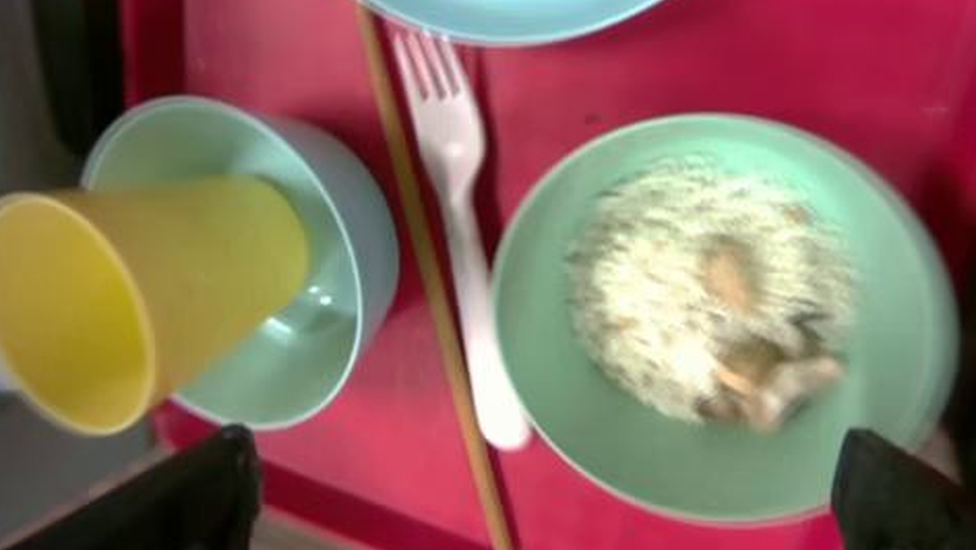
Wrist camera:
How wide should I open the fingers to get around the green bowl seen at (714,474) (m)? ~0.121m.
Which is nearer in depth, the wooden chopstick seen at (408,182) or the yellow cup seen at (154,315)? The yellow cup.
